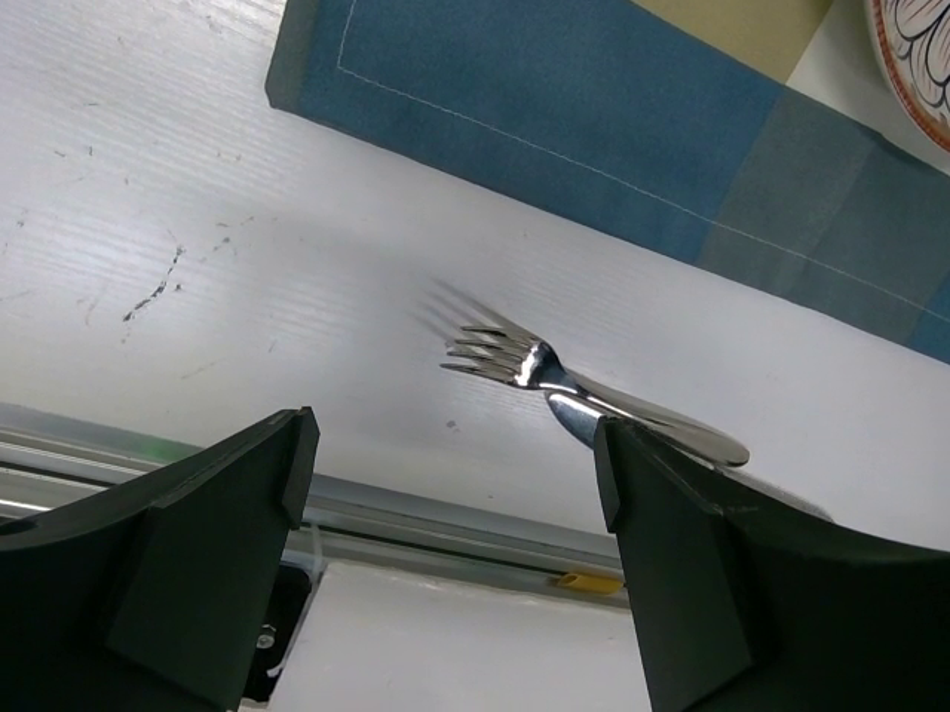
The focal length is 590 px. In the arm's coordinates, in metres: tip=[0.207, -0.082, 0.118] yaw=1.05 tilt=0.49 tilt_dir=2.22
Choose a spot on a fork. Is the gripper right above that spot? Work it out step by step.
Fork: at (512, 356)
Spot straight below the gripper: (409, 291)
Gap right in the picture ≈ 0.046 m
Gap up in the picture ≈ -0.035 m
Picture right, in the arm's axes = (cos(yaw), sin(yaw)) = (cos(1.05), sin(1.05)) = (0.498, 0.867)
Picture up, in the arm's axes = (-sin(yaw), cos(yaw)) = (-0.867, 0.498)
Move = gap right × picture right + gap up × picture up = 0.046 × (0.498, 0.867) + (-0.035) × (-0.867, 0.498) = (0.053, 0.022) m
New position = tip + move = (0.207, -0.082) + (0.053, 0.022) = (0.260, -0.060) m
Length of the move = √(0.053² + 0.022²) = 0.057 m
Lined up (within 0.02 m)? 0.057 ≥ 0.02, so no
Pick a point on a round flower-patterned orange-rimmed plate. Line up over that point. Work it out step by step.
Round flower-patterned orange-rimmed plate: at (909, 28)
Spot straight below the gripper: (409, 291)
Gap right in the picture ≈ 0.195 m
Gap up in the picture ≈ 0.100 m
Picture right, in the arm's axes = (cos(yaw), sin(yaw)) = (cos(1.05), sin(1.05)) = (0.498, 0.867)
Picture up, in the arm's axes = (-sin(yaw), cos(yaw)) = (-0.867, 0.498)
Move = gap right × picture right + gap up × picture up = 0.195 × (0.498, 0.867) + 0.100 × (-0.867, 0.498) = (0.010, 0.219) m
New position = tip + move = (0.207, -0.082) + (0.010, 0.219) = (0.217, 0.137) m
Length of the move = √(0.010² + 0.219²) = 0.219 m
Lined up before the move (within 0.02 m)? 0.219 ≥ 0.02, so no
